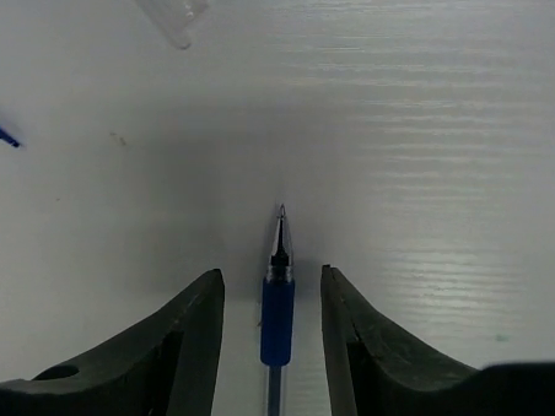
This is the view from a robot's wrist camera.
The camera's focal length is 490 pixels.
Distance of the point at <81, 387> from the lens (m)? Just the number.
0.06
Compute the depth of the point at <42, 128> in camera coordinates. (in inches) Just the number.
6
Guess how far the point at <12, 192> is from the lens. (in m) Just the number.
0.15
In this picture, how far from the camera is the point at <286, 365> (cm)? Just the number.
16
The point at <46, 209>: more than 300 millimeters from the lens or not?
no
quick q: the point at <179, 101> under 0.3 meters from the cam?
yes
